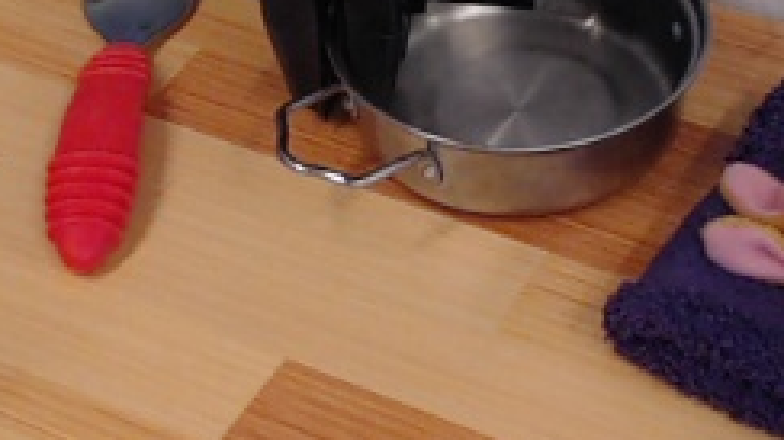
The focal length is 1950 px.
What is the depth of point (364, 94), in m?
0.52
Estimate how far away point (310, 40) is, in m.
0.51
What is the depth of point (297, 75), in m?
0.52
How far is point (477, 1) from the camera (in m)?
0.50
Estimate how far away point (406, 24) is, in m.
0.50
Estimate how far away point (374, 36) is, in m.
0.50
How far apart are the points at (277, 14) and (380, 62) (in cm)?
2.9
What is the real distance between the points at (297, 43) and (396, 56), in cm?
2.6
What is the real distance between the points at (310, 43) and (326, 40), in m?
0.02
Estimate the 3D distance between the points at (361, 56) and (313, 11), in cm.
1.7
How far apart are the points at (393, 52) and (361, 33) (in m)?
0.01
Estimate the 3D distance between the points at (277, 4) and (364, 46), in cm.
2.5
